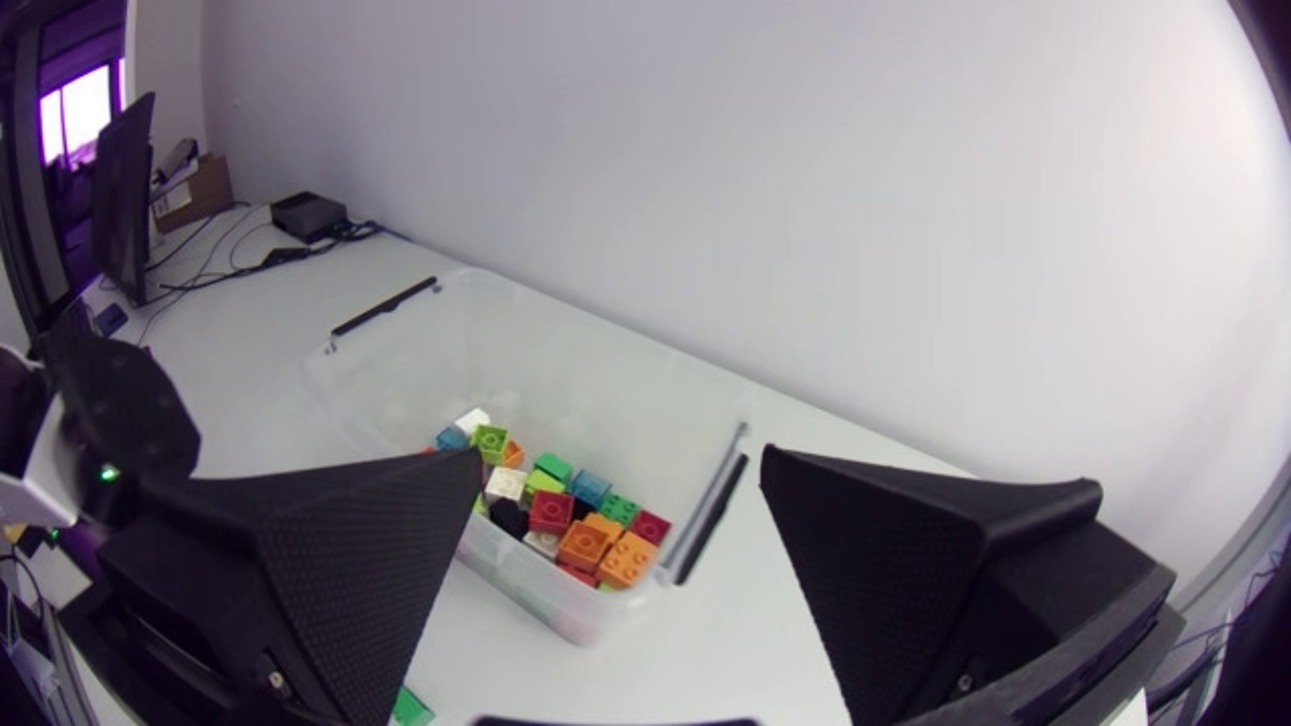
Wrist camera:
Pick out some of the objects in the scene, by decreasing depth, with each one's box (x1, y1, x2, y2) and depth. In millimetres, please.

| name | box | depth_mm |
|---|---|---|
| small black box | [270, 192, 347, 244] | 784 |
| green toy block | [470, 426, 508, 466] | 403 |
| blue toy block | [569, 470, 611, 508] | 389 |
| white toy block | [484, 466, 526, 504] | 389 |
| green toy block | [599, 494, 639, 528] | 385 |
| red toy block | [629, 510, 672, 547] | 370 |
| red toy block | [529, 490, 573, 534] | 353 |
| white toy block | [522, 530, 561, 561] | 346 |
| clear plastic bin | [305, 268, 750, 645] | 343 |
| orange toy block | [557, 520, 609, 573] | 323 |
| orange toy block | [597, 532, 658, 589] | 316 |

